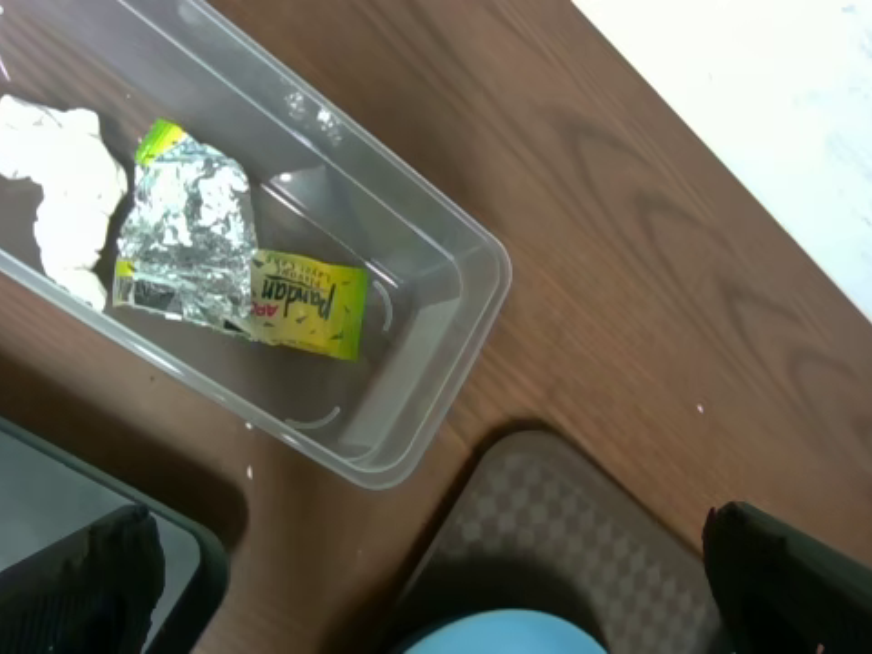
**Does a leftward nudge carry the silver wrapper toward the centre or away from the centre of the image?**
Away from the centre

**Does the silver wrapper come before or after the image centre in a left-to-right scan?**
Before

